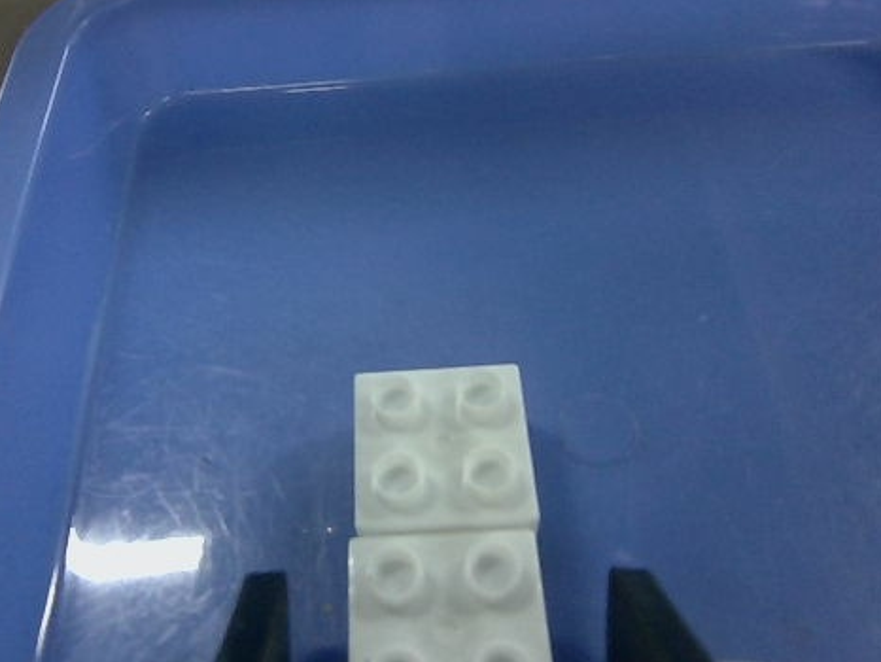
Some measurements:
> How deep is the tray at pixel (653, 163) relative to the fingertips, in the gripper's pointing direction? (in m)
0.075 m in the pointing direction.
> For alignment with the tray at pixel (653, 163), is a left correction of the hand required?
no
